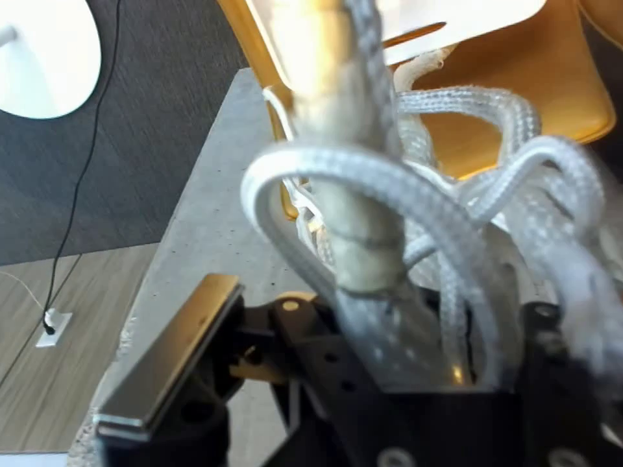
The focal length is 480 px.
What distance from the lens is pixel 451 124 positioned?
57.1cm

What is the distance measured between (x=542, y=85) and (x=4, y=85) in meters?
1.603

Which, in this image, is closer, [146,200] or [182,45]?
[182,45]

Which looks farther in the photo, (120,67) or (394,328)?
(120,67)

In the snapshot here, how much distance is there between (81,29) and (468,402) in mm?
1592

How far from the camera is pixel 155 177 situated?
170.5cm

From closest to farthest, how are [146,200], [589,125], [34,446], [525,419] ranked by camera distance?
[525,419]
[589,125]
[34,446]
[146,200]

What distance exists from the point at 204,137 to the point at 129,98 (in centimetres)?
26.6

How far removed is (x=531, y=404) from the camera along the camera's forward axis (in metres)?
0.084

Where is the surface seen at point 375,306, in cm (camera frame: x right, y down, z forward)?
(1.5, 1.7, 11.0)

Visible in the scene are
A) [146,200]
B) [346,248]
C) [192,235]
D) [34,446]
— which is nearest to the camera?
[346,248]

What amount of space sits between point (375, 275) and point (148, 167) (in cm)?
169.9

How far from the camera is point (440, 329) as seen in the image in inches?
4.61

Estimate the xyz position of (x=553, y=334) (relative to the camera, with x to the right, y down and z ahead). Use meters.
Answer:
(0.057, 0.024, 0.116)

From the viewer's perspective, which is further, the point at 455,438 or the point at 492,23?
the point at 492,23

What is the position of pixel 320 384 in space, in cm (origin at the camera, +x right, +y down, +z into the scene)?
(0.2, 3.0, 9.4)

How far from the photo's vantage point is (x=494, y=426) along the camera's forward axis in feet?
0.272

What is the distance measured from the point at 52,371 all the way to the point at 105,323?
0.728 feet

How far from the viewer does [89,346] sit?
5.188 feet

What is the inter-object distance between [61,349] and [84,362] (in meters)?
0.132

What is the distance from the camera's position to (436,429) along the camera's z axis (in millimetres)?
86

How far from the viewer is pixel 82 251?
195.9 centimetres

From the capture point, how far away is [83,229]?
1.880m
